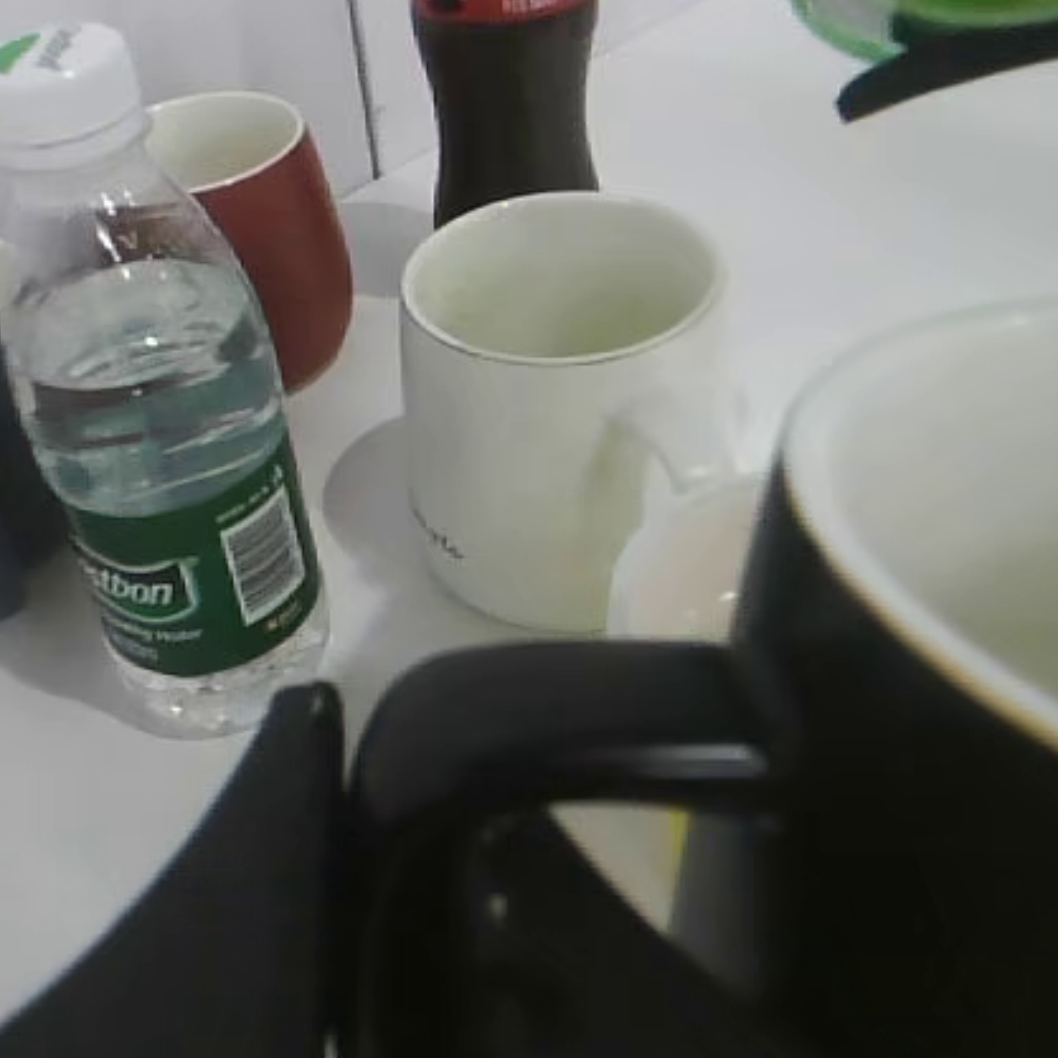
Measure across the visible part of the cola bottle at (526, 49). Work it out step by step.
Physical size ≈ 5.5 cm
Edge pixels: (419, 53), (591, 48)
Size in the image = sqrt((591 - 419)^2 + (53 - 48)^2) = 172 px
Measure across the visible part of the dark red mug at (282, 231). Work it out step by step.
Physical size ≈ 10.1 cm
Edge pixels: (204, 94), (344, 339)
Size in the image = sqrt((344 - 204)^2 + (339 - 94)^2) = 282 px
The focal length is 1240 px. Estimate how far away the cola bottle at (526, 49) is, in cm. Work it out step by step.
Distance = focal length * physical size / size in the image = 1240 * 5.5 / 172 = 39.7 cm
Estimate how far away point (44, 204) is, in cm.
24.8
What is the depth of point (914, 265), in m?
0.440
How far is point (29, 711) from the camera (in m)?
0.338
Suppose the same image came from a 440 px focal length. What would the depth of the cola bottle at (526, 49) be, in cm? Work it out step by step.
Distance = focal length * physical size / size in the image = 440 * 5.5 / 172 = 14.1 cm
